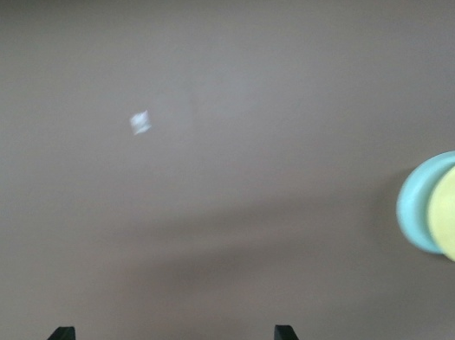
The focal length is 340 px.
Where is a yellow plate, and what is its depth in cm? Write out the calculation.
Location: (450, 198)
Edges: (448, 171), (448, 257)
Span in pixels = 257 - 171 = 86 px
Physical span ≈ 13.3 cm
Distance = focal length * physical span / span in pixels = 340 * 13.3 / 86 = 52.6 cm
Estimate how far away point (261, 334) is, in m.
0.64
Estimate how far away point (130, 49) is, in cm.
56.2
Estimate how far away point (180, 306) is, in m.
0.64
